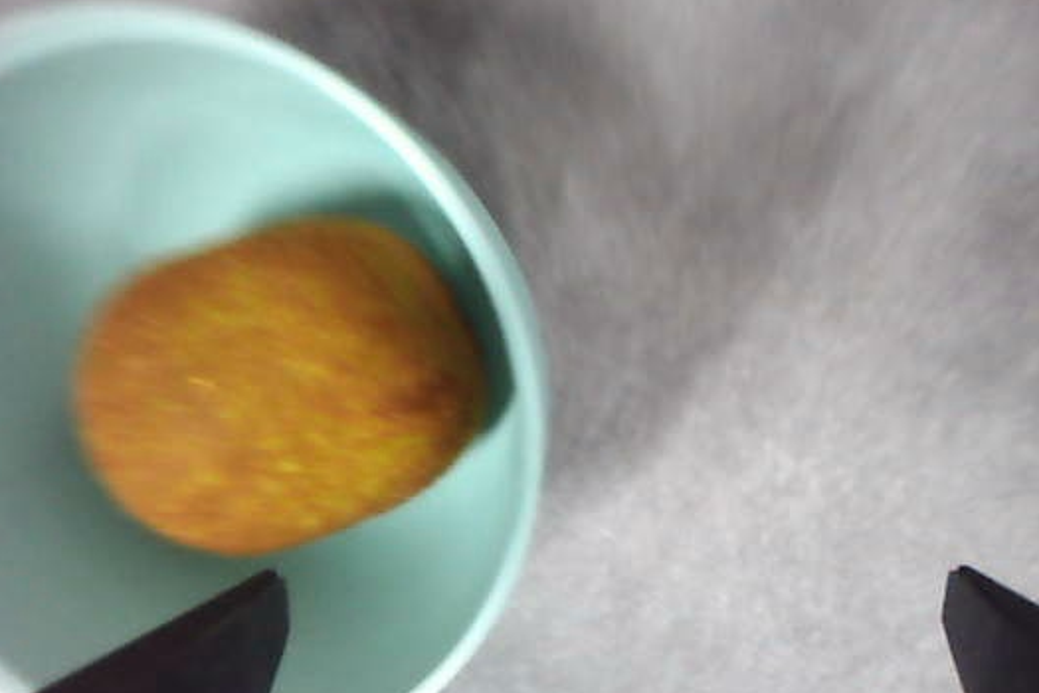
Would the yellow-brown fruit at (274, 383) go between two walls 20 cm apart? yes
what is distance of the yellow-brown fruit at (274, 383) to the camera
Give it in centimetres. 14.5 cm
